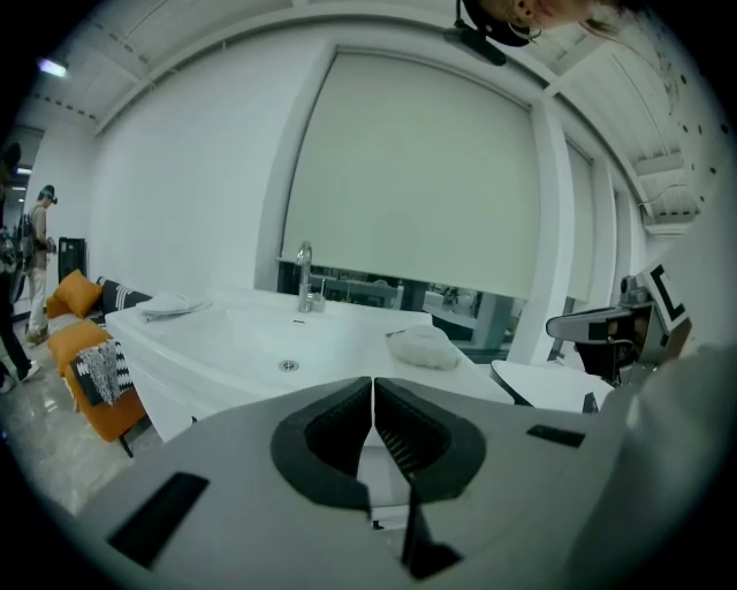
The scene depth at the spot at (x=229, y=227) is 621 mm.
The scene depth at the spot at (x=487, y=216) is 825 mm.
The scene depth at the spot at (x=339, y=219) is 806 mm.
The scene depth at the spot at (x=380, y=175) is 774 mm.
The scene depth at the spot at (x=276, y=226) is 764 mm.
The scene depth at the spot at (x=390, y=264) is 853 mm.
Relative to the camera, the spot at (x=351, y=267) sits at a depth of 848 mm.
Straight-line distance, the spot at (x=276, y=226) to the spot at (x=229, y=227): 221 mm.
